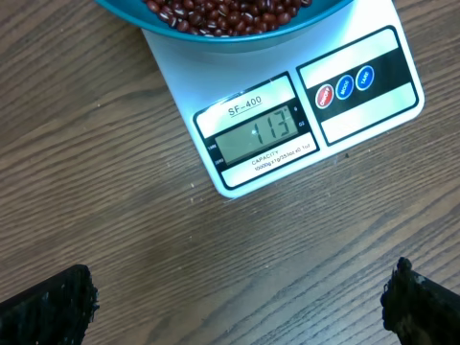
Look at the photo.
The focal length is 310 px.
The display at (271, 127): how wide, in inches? roughly 0.8in
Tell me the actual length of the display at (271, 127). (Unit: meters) roughly 0.052m
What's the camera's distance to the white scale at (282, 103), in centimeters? roughly 20.3cm
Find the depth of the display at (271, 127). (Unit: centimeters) roughly 20.5cm
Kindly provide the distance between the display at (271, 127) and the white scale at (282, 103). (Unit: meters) roughly 0.017m
